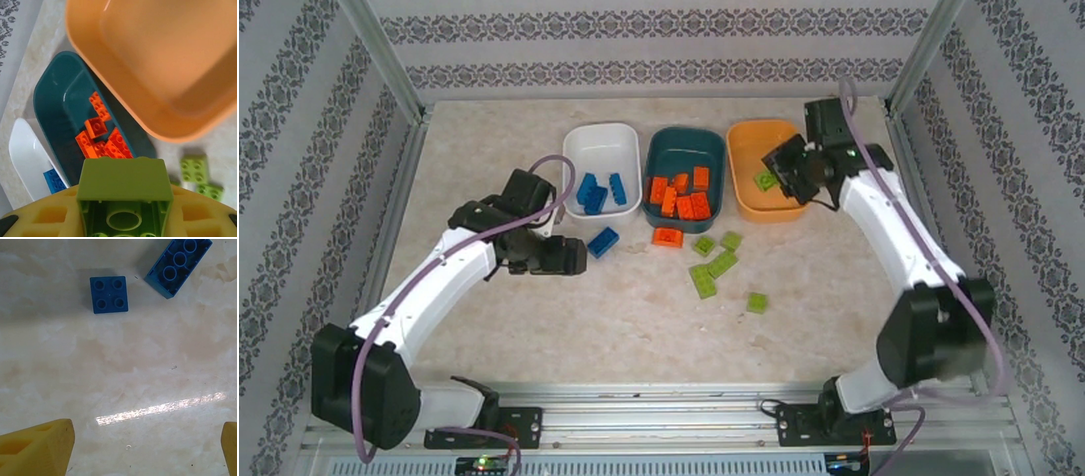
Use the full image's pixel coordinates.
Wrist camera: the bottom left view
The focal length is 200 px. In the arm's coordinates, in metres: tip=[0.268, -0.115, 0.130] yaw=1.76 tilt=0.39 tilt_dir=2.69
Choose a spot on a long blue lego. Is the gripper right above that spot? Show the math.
Long blue lego: at (178, 263)
Spot straight below the gripper: (121, 376)
Offset right in the image ~ 0.052 m
Offset up in the image ~ 0.111 m
Image right, in the arm's axes = (cos(yaw), sin(yaw)) = (cos(1.76), sin(1.76)) = (-0.188, 0.982)
Image up, in the arm's axes = (-sin(yaw), cos(yaw)) = (-0.982, -0.188)
Move = offset right * image right + offset up * image up = 0.052 * (-0.188, 0.982) + 0.111 * (-0.982, -0.188) = (-0.119, 0.030) m
New position = tip + move = (0.268, -0.115) + (-0.119, 0.030) = (0.149, -0.085) m
Length of the move = sqrt((-0.119)**2 + 0.030**2) = 0.123 m
Lined up (within 0.02 m)? 0.123 >= 0.02, so no
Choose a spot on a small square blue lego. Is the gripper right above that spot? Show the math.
Small square blue lego: at (108, 294)
Spot straight below the gripper: (121, 376)
Offset right in the image ~ -0.013 m
Offset up in the image ~ 0.079 m
Image right, in the arm's axes = (cos(yaw), sin(yaw)) = (cos(1.76), sin(1.76)) = (-0.188, 0.982)
Image up, in the arm's axes = (-sin(yaw), cos(yaw)) = (-0.982, -0.188)
Move = offset right * image right + offset up * image up = -0.013 * (-0.188, 0.982) + 0.079 * (-0.982, -0.188) = (-0.075, -0.028) m
New position = tip + move = (0.268, -0.115) + (-0.075, -0.028) = (0.193, -0.143) m
Length of the move = sqrt((-0.075)**2 + (-0.028)**2) = 0.080 m
Lined up (within 0.02 m)? 0.080 >= 0.02, so no
